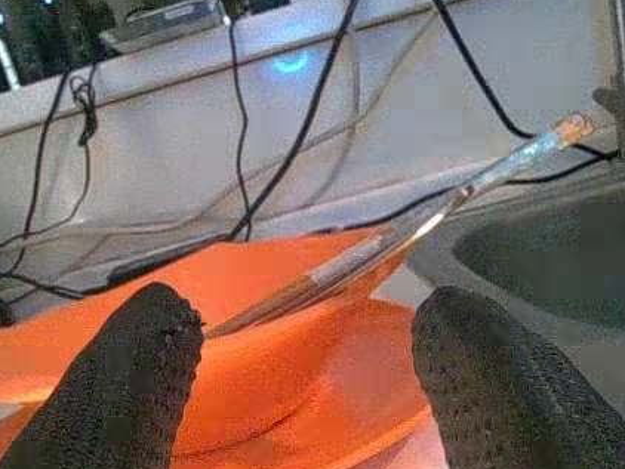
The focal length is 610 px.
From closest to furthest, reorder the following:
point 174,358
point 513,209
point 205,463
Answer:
point 174,358 < point 205,463 < point 513,209

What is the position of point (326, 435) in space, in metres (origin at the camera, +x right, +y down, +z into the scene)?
(0.005, 0.076, 0.221)

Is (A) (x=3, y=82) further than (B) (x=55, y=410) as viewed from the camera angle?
Yes

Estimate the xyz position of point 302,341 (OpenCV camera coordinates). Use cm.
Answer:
(-0.4, 3.7, 20.3)

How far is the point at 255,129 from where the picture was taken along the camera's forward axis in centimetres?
63.7

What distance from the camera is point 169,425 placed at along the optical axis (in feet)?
0.281

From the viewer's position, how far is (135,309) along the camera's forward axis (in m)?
0.090

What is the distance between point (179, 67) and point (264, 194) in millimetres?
162

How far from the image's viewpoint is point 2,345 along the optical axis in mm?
288

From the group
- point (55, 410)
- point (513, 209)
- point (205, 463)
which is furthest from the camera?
point (513, 209)

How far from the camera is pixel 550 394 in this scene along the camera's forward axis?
72 mm

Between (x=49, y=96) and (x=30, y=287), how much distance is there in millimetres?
206

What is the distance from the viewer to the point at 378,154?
2.155 ft

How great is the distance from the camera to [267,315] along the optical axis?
0.242m

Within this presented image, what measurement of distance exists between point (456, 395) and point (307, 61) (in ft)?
1.904

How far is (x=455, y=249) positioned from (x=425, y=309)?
425mm

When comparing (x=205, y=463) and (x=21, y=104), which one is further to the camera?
(x=21, y=104)

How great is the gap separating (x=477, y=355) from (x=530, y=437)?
0.014 metres

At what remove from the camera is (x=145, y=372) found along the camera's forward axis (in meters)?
0.076

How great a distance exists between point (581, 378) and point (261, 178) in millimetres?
575

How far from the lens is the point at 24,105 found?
1.985 ft

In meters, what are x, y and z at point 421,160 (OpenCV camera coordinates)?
(0.115, -0.078, 0.663)

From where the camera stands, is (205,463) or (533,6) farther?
(533,6)
